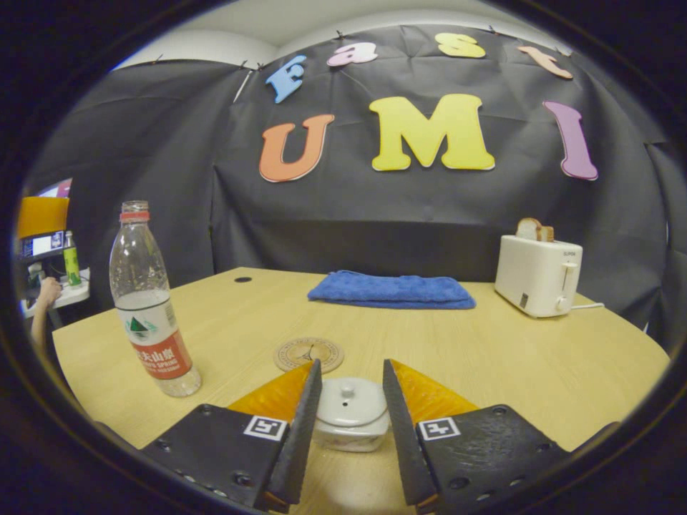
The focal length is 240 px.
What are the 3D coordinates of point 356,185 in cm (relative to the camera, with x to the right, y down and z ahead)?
(4.1, -25.8, 71.2)

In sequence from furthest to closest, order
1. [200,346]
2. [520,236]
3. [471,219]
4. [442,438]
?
[471,219]
[520,236]
[200,346]
[442,438]

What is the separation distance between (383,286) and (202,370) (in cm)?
42.3

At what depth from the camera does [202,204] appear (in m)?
0.837

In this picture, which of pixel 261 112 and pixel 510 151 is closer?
pixel 510 151

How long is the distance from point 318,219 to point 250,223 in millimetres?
317

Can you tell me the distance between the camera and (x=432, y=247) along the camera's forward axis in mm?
647

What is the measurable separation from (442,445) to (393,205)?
0.680 m

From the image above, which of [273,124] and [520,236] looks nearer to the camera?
[520,236]

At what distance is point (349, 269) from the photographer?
0.780 metres

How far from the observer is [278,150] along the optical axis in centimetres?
78.5

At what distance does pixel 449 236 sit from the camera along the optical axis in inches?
24.24

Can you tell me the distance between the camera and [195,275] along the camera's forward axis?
0.881 metres

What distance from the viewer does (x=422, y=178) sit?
0.619 meters

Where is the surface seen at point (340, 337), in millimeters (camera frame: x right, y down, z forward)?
(-5, 135, 336)

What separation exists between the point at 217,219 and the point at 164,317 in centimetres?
85.5

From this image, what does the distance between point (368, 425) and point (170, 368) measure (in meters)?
0.190

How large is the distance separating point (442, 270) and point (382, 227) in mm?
229

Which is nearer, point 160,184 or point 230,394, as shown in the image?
point 230,394

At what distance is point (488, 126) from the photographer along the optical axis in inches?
18.96

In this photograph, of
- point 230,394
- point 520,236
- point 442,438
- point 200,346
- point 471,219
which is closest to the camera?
point 442,438

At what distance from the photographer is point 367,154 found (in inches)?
26.99

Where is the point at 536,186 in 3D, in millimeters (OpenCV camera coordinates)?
(512, -237, 454)
